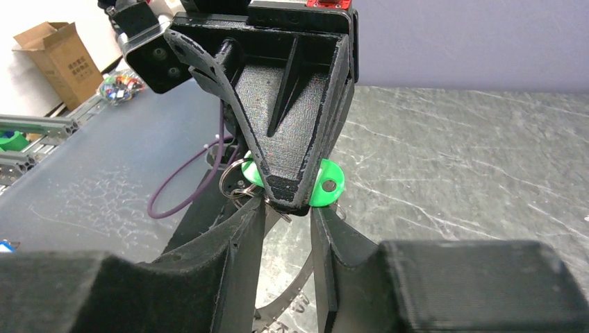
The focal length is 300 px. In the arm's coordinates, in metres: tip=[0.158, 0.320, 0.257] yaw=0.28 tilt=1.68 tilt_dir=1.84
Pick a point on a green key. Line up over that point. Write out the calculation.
Green key: pixel (324, 186)
Where the gripper would land: (288, 202)
Error right in the picture ≈ 0.019 m
Error up in the picture ≈ -0.004 m
Picture right, in the arm's axes = (cos(yaw), sin(yaw)) = (cos(0.28), sin(0.28)) = (0.961, 0.276)
Picture up, in the arm's axes = (-sin(yaw), cos(yaw)) = (-0.276, 0.961)
Move = error right · picture right + error up · picture up = 0.019 · (0.961, 0.276) + (-0.004) · (-0.276, 0.961) = (0.019, 0.001) m
New position = tip + move = (0.158, 0.320) + (0.019, 0.001) = (0.177, 0.321) m
Distance to move = √(0.019² + 0.001²) = 0.019 m
Lined up to begin with (within 0.02 m)? 0.019 < 0.02, so yes
